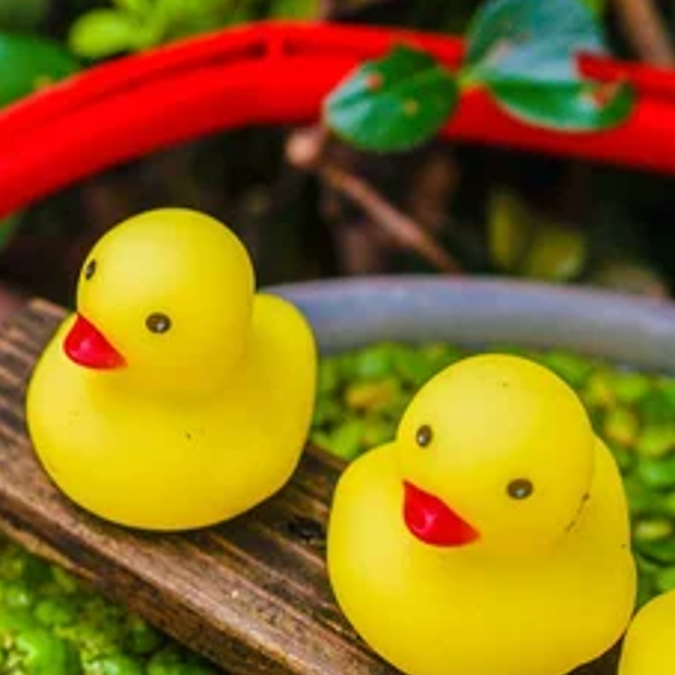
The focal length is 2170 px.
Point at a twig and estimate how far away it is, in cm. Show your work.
Location: (367, 197)
Edges: (292, 135), (462, 272)
Size in the image = √((462 − 292)² + (272 − 135)²) = 218 px
Actual size ≈ 4.1 cm
Depth = focal length × actual size ÷ size in the image = 2170 × 4.1 ÷ 218 = 40.8 cm
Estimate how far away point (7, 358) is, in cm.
33.9
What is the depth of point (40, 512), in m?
0.32
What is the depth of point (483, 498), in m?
0.27
